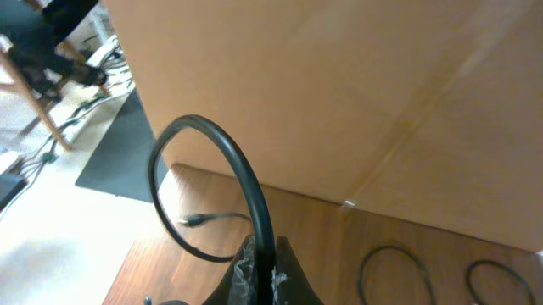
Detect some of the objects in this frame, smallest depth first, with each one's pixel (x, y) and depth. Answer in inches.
1. cardboard panel: [308, 90]; 14.3 in
2. cardboard panel: [475, 168]; 16.4 in
3. black cable: [193, 219]; 21.0 in
4. wooden chair: [19, 85]; 47.3 in
5. dark gray mat: [118, 165]; 57.3 in
6. black cable: [114, 63]; 74.4 in
7. black cable: [115, 52]; 77.2 in

